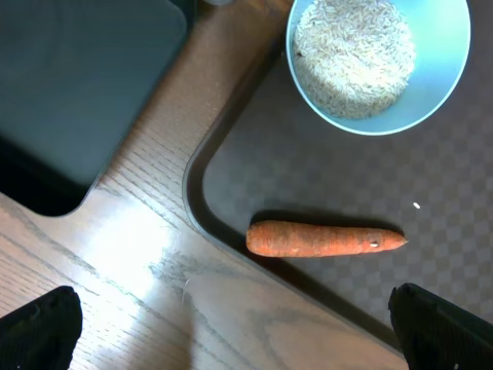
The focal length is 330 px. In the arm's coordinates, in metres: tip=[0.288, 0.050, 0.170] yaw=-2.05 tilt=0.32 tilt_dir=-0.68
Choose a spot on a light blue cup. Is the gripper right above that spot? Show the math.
Light blue cup: pixel (438, 16)
Spot straight below the gripper: (218, 195)
Gap right in the image ≈ 0.148 m
Gap up in the image ≈ 0.130 m
Image right, in the arm's axes = (cos(yaw), sin(yaw)) = (cos(-2.05), sin(-2.05)) = (-0.461, -0.887)
Image up, in the arm's axes = (-sin(yaw), cos(yaw)) = (0.887, -0.461)
Move = gap right × image right + gap up × image up = 0.148 × (-0.461, -0.887) + 0.130 × (0.887, -0.461) = (0.047, -0.191) m
New position = tip + move = (0.288, 0.050) + (0.047, -0.191) = (0.335, -0.141) m
Length of the move = √(0.047² + (-0.191)²) = 0.197 m
Lined up (within 0.02 m)? 0.197 ≥ 0.02, so no
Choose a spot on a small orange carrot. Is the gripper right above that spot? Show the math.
Small orange carrot: pixel (277, 237)
Spot straight below the gripper: (218, 195)
Gap right in the image ≈ 0.044 m
Gap up in the image ≈ -0.028 m
Image right, in the arm's axes = (cos(yaw), sin(yaw)) = (cos(-2.05), sin(-2.05)) = (-0.461, -0.887)
Image up, in the arm's axes = (-sin(yaw), cos(yaw)) = (0.887, -0.461)
Move = gap right × image right + gap up × image up = 0.044 × (-0.461, -0.887) + (-0.028) × (0.887, -0.461) = (-0.045, -0.026) m
New position = tip + move = (0.288, 0.050) + (-0.045, -0.026) = (0.243, 0.024) m
Length of the move = √((-0.045)² + (-0.026)²) = 0.052 m
Lined up (within 0.02 m)? 0.052 ≥ 0.02, so no
